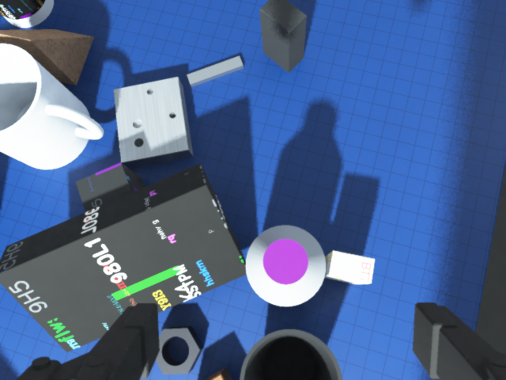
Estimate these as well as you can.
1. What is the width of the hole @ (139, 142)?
About 1 centimetre.
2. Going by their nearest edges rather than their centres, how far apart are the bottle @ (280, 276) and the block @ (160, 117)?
About 12 centimetres.
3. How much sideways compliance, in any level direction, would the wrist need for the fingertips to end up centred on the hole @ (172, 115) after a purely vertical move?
About 22 centimetres.
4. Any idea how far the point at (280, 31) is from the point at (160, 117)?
About 15 centimetres.
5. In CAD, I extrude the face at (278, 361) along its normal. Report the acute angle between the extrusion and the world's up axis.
About 0°.
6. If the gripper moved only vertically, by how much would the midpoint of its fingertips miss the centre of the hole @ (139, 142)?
About 21 centimetres.
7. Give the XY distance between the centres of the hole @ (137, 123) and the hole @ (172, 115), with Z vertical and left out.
About 4 centimetres.
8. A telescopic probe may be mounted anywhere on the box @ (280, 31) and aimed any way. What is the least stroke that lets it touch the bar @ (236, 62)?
About 3 centimetres.
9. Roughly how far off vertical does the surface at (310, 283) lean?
About 33°.
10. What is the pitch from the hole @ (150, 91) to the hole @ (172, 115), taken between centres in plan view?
About 4 centimetres.
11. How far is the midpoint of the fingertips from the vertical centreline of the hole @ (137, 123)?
About 23 centimetres.
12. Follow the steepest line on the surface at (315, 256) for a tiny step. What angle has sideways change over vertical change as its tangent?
About 33°.
